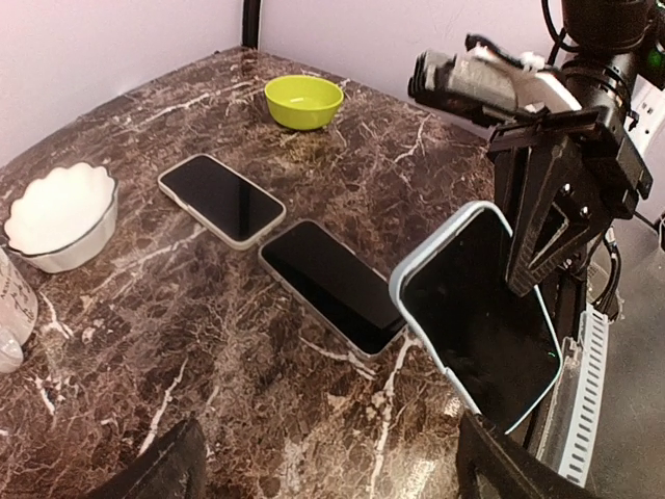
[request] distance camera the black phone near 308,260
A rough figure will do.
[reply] about 33 cm
